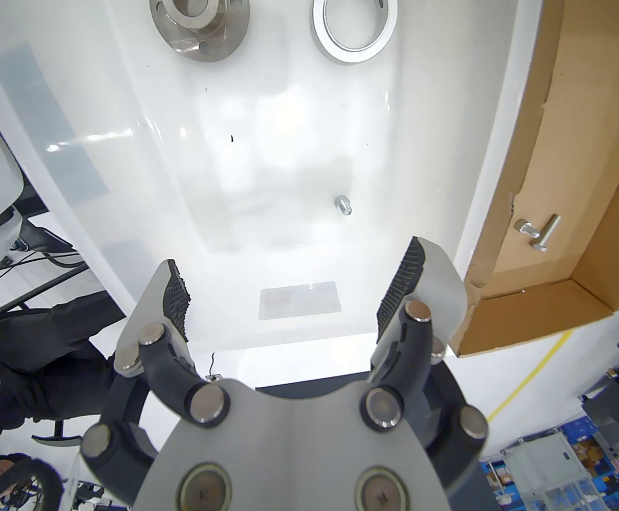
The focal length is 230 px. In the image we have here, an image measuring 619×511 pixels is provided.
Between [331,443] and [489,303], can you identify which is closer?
[331,443]

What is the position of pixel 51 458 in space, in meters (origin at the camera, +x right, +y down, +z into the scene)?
(-3.007, 2.614, 2.530)

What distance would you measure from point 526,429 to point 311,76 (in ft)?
18.544

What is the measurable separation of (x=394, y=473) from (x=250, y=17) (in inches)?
8.21

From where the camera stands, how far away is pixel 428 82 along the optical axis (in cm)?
15.3

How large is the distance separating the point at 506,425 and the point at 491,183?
15.959 feet

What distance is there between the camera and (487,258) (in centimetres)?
17.0

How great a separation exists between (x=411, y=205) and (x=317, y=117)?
11.5 centimetres

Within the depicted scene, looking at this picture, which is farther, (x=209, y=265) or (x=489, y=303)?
(x=489, y=303)

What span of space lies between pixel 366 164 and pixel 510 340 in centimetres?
25.2

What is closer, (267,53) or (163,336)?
(163,336)

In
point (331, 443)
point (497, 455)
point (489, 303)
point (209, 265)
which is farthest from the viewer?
point (497, 455)

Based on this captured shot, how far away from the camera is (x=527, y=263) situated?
0.830ft

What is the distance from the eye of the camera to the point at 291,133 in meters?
0.169

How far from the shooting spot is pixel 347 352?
34.1 centimetres

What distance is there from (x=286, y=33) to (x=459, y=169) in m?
0.166

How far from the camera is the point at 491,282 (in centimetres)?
26.7

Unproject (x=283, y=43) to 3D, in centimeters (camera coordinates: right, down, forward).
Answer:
(-0.7, -12.7, 13.8)

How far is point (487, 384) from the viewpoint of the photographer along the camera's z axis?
2080mm

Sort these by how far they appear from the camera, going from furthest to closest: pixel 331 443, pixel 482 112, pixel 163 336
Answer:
pixel 482 112 > pixel 163 336 > pixel 331 443

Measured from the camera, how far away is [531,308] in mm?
256

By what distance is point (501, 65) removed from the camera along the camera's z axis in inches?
5.34

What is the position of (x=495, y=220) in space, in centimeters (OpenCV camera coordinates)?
(14.2, -1.9, 15.4)
